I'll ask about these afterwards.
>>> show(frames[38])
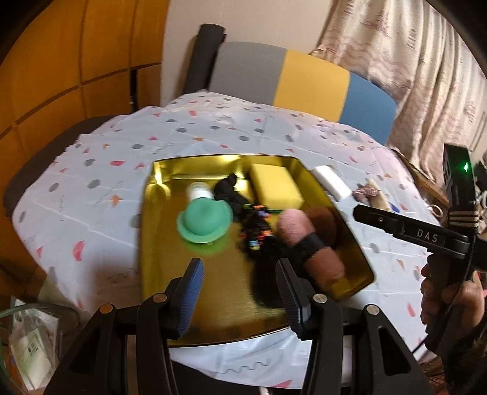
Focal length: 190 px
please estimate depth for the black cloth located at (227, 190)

About 27.7 centimetres.

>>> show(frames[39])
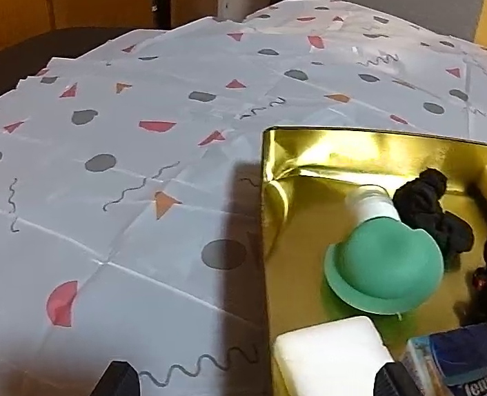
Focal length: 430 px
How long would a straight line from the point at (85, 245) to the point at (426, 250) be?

About 22.9 centimetres.

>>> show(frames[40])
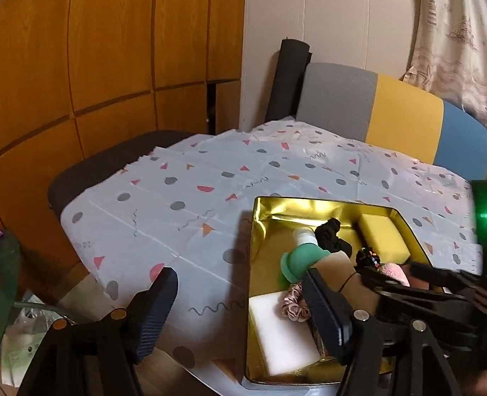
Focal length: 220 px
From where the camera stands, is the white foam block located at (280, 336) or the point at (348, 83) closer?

The white foam block located at (280, 336).

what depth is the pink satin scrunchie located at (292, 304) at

About 20.5 centimetres.

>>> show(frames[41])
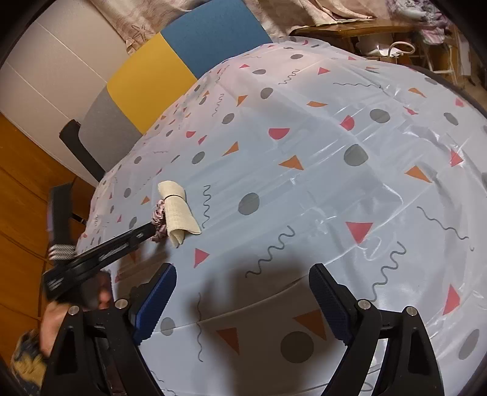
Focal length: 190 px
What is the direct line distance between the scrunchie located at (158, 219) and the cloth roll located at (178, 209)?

About 4.6 centimetres.

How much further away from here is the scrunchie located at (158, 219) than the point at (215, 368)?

About 11.5 centimetres.

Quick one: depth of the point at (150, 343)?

About 19.7 centimetres.

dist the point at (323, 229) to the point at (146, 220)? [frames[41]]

About 30.9 centimetres.

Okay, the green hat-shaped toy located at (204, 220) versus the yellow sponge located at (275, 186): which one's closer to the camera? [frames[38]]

The green hat-shaped toy.

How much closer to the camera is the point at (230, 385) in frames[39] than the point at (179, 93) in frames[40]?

75.9 centimetres.

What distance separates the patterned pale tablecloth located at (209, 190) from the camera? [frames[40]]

About 45.0 centimetres.

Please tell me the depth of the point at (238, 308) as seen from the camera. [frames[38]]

About 19.9 centimetres.

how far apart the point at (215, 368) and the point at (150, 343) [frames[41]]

About 11.6 centimetres.

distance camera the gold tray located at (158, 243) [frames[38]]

About 23.9 centimetres.

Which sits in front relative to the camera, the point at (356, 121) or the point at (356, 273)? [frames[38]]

The point at (356, 273).

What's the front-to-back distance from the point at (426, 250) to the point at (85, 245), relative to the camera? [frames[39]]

About 4.6 centimetres.

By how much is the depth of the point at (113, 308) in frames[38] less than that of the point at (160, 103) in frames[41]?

63.0 centimetres.

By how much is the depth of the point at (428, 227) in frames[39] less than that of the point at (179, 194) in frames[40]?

16.9 centimetres.

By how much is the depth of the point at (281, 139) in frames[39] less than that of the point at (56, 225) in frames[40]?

27.9 centimetres.

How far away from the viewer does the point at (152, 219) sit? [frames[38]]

About 25.5 centimetres.

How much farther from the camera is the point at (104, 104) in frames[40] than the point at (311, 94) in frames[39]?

15.7 centimetres.

